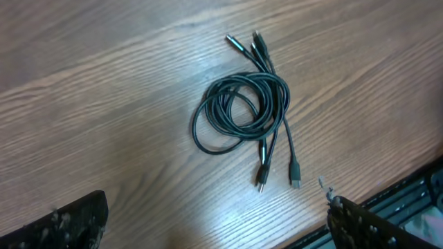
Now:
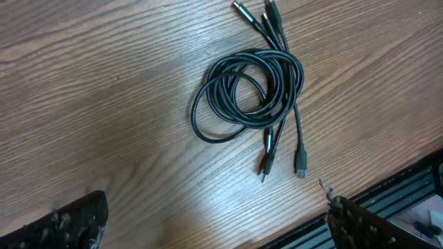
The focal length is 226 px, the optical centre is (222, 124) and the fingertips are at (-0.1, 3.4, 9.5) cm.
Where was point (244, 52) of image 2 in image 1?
[237, 74]
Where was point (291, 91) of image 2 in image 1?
[279, 107]
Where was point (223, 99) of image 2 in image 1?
[220, 115]
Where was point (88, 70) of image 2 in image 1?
[107, 93]
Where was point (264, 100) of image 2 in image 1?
[257, 116]
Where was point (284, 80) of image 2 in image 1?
[272, 98]
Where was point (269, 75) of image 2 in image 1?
[259, 93]
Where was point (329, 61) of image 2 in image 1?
[313, 82]
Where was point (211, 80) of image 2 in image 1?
[208, 98]
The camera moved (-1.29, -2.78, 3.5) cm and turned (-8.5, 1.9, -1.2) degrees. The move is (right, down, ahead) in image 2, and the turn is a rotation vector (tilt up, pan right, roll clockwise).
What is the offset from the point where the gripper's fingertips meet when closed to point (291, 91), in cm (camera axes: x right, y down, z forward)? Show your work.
Same point in image 1: (279, 107)
Lens distortion: small
With the camera's turn undone = (279, 107) rotated by (8.5, -1.9, 1.2) degrees = (273, 74)
Parallax in x = 273 - 291 = -18 px
Pixels from centre = 273 - 222 = 51 px
Depth = (focal length * move right - pixels from centre * move ahead) / parallax = (226 * (-1.29) - 51 * 3.5) / (-18) = (-291.54 - 178.5) / (-18) = -470.04 / (-18) = 26.1 cm
Right of the camera = (x - centre x) * depth / focal length = (291 - 222) * 26.1 / 226 = 8.0 cm
Down from the camera = (y - centre y) * depth / focal length = (91 - 124) * 26.1 / 226 = -3.8 cm
Offset = (right, down, depth) - fingertips = (8.0, -3.8, 26.1) - (-0.1, 3.4, 9.5) = (8.1, -7.2, 16.6) cm
Is that point where the fingertips would close? no
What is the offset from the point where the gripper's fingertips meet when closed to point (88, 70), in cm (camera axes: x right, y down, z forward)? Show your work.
Same point in image 1: (107, 93)
Lens distortion: small
With the camera's turn undone = (107, 93) rotated by (8.5, -1.9, 1.2) degrees = (94, 54)
Parallax in y = 54 - 70 = -16 px
Pixels from centre = 54 - 124 = -70 px
Depth = (focal length * move down - pixels from centre * move ahead) / parallax = (226 * (-2.78) - (-70) * 3.5) / (-16) = (-628.28 - (-245)) / (-16) = -383.28 / (-16) = 24.0 cm
Right of the camera ~ -14.4 cm
Down from the camera ~ -5.8 cm
Offset = (right, down, depth) - fingertips = (-14.4, -5.8, 24.0) - (-0.1, 3.4, 9.5) = (-14.3, -9.2, 14.5) cm
Is that point where the fingertips would close? no
